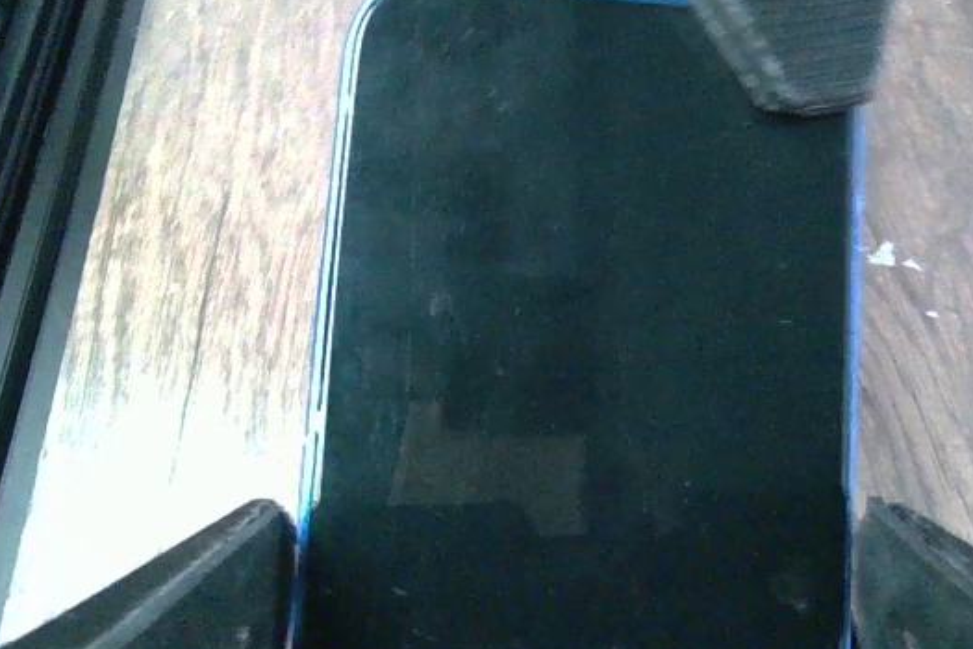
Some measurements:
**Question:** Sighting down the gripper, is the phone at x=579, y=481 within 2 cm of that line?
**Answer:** Yes.

